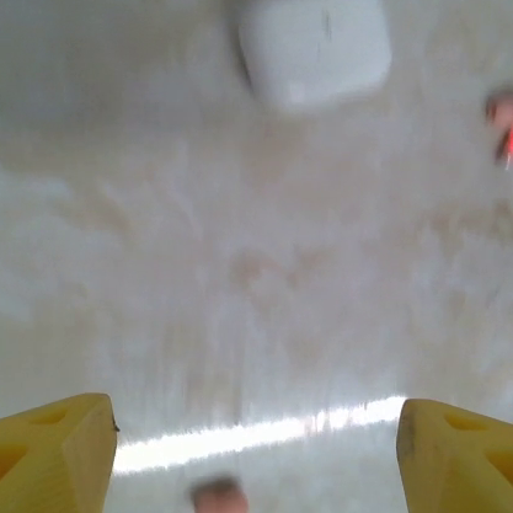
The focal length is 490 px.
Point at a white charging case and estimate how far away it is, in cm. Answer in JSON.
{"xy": [315, 39], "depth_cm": 17.8}
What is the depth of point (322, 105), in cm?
20.4
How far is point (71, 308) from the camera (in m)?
0.183
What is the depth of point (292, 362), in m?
0.212
